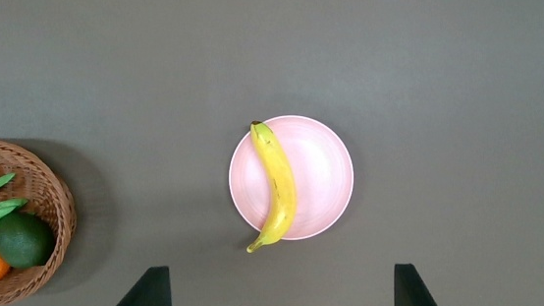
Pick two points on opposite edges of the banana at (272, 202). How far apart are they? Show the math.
Real size ≈ 17.1 cm
Edge pixels: (271, 243), (274, 134)
Size in the image = √((274 - 271)² + (243 - 134)²) = 109 px
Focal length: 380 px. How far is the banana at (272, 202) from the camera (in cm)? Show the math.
Distance = focal length · real size / size in the image = 380 · 17.1 / 109 = 59.6 cm
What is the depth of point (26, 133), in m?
0.61
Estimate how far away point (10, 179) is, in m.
0.58
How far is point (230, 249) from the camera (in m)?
0.63
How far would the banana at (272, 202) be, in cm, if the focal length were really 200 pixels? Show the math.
Distance = focal length · real size / size in the image = 200 · 17.1 / 109 = 31.4 cm
